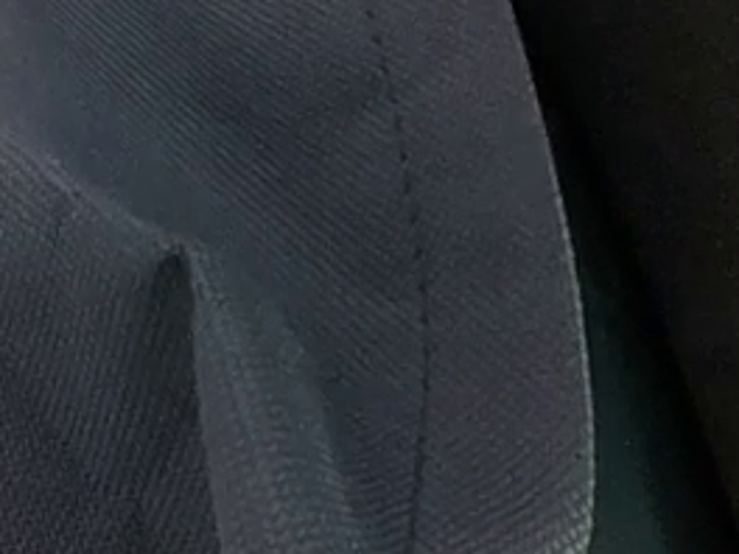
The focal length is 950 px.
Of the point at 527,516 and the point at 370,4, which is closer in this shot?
the point at 527,516

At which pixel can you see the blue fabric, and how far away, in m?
(222, 278), 0.112 m

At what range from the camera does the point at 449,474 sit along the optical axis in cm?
9.5

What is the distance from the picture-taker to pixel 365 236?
0.110m

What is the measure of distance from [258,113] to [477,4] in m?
0.032

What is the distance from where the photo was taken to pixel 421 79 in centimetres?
11.1

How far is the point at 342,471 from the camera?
0.096 m

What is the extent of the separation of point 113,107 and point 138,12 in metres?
0.015

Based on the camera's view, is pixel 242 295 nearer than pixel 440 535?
No

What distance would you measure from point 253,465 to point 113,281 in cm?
4.1

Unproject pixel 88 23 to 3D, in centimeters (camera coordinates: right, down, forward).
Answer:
(-4.4, -3.9, 14.0)

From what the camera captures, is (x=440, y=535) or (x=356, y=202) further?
(x=356, y=202)

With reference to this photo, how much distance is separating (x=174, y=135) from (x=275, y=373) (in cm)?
4.3

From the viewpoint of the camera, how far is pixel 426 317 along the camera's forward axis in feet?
0.342

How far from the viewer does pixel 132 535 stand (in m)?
0.124

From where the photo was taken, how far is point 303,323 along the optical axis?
0.109m

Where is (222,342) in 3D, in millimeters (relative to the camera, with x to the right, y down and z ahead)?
(-16, 7, 104)

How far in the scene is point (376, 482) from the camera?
95 mm
